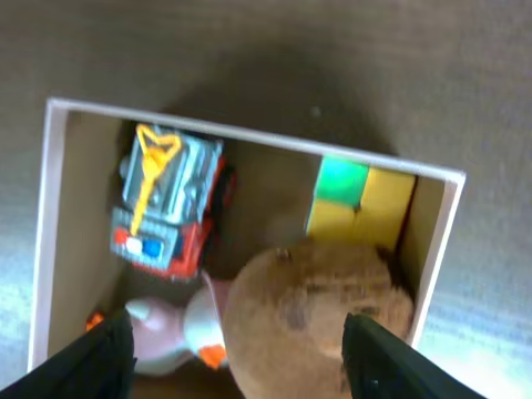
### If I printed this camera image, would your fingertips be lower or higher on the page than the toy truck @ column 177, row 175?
Lower.

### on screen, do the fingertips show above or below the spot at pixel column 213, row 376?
Above.

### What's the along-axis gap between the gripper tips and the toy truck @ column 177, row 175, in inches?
4.4 in.

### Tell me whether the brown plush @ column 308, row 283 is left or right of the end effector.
Right.

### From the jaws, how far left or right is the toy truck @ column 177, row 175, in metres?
Left 0.036 m.

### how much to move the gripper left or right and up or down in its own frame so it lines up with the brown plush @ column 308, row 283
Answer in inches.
Right 1.2 in, down 1.2 in.

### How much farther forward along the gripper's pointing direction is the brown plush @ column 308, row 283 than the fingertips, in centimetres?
6.0 cm.

